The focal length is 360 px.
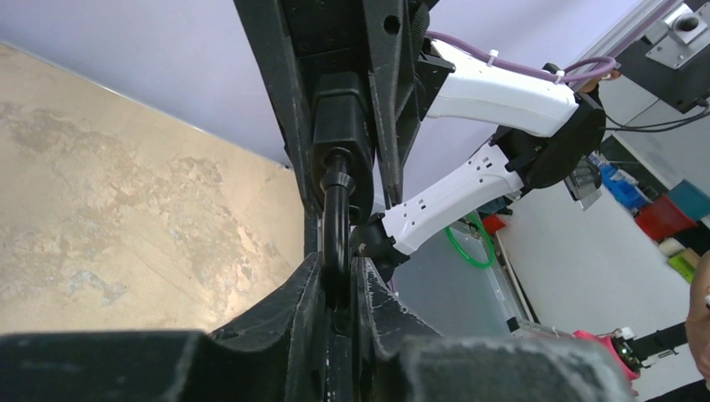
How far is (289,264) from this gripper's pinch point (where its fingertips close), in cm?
46.6

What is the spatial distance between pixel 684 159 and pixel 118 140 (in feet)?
9.898

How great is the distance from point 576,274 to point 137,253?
265.1cm

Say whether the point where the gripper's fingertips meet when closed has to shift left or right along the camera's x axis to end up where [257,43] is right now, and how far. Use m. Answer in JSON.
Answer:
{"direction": "left", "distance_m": 0.042}

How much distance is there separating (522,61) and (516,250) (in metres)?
2.412

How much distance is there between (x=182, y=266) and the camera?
1.578 ft

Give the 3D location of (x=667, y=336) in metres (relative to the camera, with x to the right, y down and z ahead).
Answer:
(0.758, 0.329, 0.880)

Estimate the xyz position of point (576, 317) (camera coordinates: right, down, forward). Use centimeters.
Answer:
(140.2, 74.6, 231.7)

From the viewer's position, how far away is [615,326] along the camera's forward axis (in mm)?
2135

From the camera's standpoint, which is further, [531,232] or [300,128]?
[531,232]

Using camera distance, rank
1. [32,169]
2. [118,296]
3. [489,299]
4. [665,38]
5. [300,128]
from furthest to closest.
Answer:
[489,299] → [665,38] → [32,169] → [118,296] → [300,128]

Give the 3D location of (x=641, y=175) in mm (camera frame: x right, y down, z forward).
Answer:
(1936, -185, 2454)

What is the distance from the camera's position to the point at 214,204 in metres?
0.581

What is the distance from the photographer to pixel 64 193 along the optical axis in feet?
1.467

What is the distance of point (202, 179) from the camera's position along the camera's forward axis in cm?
59.8

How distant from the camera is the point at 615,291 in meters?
2.198

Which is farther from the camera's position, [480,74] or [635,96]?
[635,96]

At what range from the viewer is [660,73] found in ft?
2.171

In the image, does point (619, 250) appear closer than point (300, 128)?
No

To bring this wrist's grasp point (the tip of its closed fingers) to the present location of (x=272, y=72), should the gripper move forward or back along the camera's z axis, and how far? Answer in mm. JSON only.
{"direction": "forward", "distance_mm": 24}

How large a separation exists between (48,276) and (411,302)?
0.551m

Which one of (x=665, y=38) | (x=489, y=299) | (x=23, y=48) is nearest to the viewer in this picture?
(x=23, y=48)

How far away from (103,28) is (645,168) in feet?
9.929

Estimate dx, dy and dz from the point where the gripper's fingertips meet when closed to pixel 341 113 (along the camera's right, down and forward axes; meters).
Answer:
(0.000, -0.061, 0.002)

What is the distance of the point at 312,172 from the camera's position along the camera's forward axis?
15.1cm

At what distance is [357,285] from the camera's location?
0.345ft

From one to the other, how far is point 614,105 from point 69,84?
300.2cm
